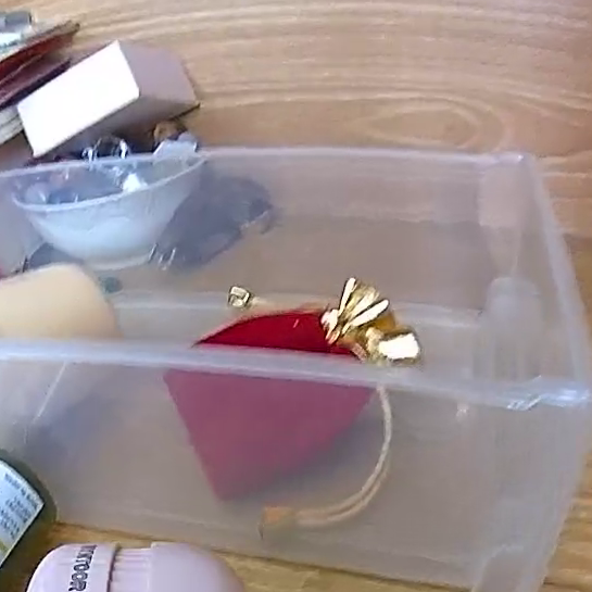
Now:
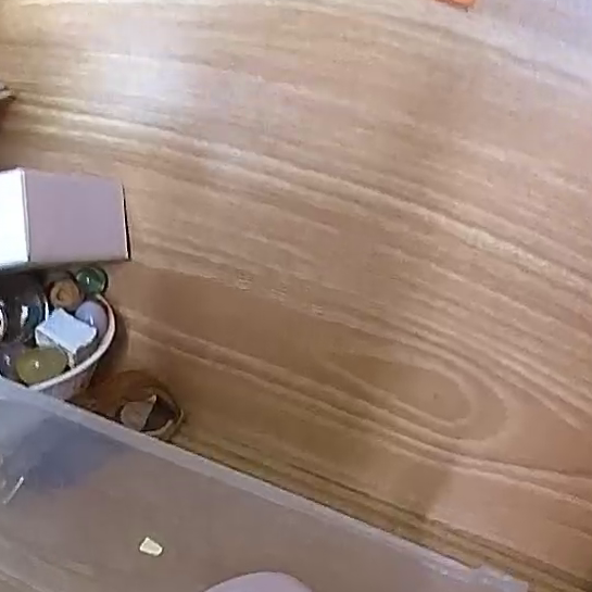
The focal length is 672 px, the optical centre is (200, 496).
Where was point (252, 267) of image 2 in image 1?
[289, 82]
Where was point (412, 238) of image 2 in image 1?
[387, 24]
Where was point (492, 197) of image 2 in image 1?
out of view
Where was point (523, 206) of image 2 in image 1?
out of view
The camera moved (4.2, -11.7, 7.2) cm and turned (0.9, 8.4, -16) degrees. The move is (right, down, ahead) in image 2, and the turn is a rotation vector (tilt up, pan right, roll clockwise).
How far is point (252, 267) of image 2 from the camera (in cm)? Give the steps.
In image 1: (289, 82)
Lens distortion: too large to triangulate
Depth by eye ≈ 26.1 cm
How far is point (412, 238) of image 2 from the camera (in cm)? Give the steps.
In image 1: (387, 24)
Lens distortion: too large to triangulate
Depth by eye ≈ 22.8 cm
